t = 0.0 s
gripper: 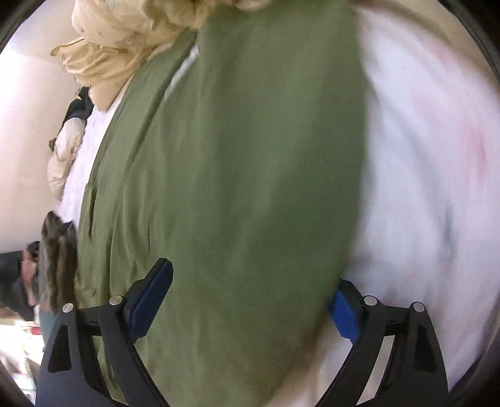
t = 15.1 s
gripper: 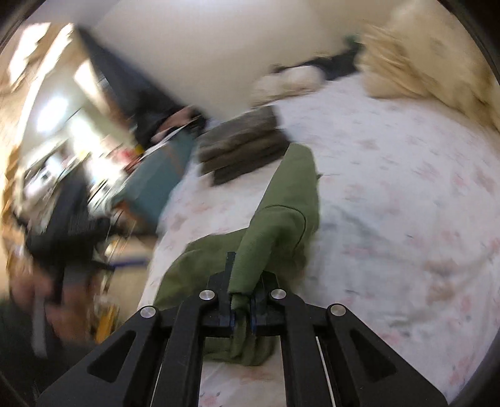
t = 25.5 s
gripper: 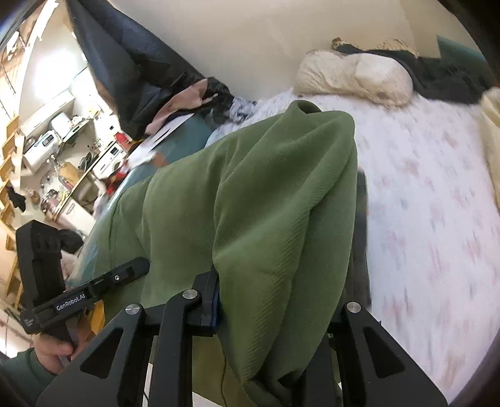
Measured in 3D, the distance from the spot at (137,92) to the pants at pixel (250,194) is 94 cm.
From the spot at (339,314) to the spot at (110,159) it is 278 cm.
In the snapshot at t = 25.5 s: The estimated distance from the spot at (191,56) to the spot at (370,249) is 124 cm.
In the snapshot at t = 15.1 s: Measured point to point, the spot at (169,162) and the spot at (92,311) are 137 cm apart.
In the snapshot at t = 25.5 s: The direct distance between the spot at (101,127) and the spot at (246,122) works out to 246 cm.
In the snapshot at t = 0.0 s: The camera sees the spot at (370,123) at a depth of 10 cm.
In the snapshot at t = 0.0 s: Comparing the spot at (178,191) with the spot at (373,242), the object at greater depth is the spot at (178,191).
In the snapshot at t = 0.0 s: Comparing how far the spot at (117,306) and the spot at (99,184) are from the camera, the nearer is the spot at (117,306).
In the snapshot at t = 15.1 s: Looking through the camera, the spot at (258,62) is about 124 cm away.
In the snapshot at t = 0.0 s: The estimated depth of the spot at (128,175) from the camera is 22 cm.
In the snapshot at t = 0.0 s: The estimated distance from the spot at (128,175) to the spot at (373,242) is 27 cm.
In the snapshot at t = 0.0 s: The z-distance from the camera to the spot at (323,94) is 11 cm.
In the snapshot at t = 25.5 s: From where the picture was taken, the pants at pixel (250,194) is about 10 cm away.
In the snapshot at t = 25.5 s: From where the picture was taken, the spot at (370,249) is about 25 cm away.
